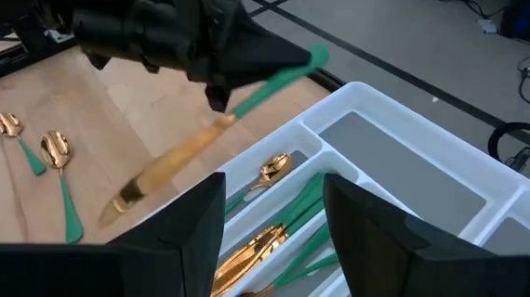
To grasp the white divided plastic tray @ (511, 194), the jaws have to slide right.
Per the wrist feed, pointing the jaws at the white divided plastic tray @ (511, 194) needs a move down.
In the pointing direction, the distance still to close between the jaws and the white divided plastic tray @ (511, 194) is 19.2cm.
